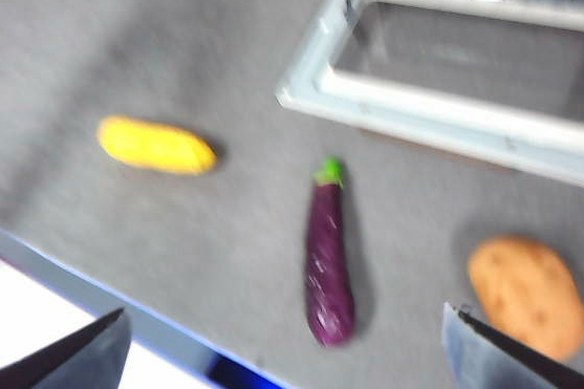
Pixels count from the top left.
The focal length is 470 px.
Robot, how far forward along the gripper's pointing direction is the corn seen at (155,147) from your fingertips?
Estimated 13.7 in.
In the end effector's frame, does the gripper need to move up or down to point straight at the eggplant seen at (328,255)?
In the gripper frame, pointing straight at the eggplant seen at (328,255) requires the gripper to move down.
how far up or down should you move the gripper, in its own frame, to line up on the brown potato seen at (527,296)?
The TCP, moving up or down in the gripper's own frame to center on the brown potato seen at (527,296), needs to go 3.3 in down.
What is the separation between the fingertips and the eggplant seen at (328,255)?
Estimated at 9.9 in.
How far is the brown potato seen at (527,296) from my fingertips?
9.4 in away.
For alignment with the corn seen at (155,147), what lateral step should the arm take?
5.3 in to the left to line up with the corn seen at (155,147).
